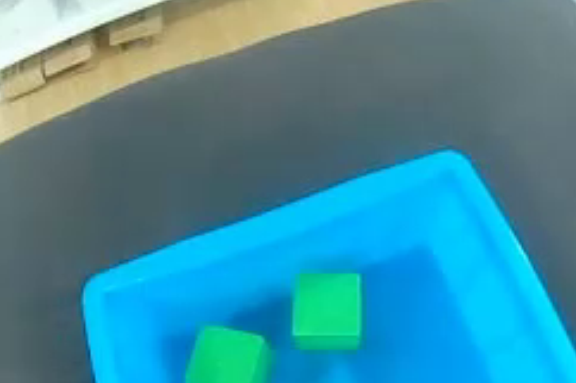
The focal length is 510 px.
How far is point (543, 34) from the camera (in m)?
0.326
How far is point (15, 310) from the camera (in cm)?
27.3
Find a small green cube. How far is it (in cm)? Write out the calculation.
Position in the image: (327, 300)
Edges: (327, 274), (327, 348)
Apparent span = 348 - 274 = 74 px
True span ≈ 3.2 cm
Depth = focal length * true span / apparent span = 510 * 3.2 / 74 = 22.1 cm
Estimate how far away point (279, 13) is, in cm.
141.9
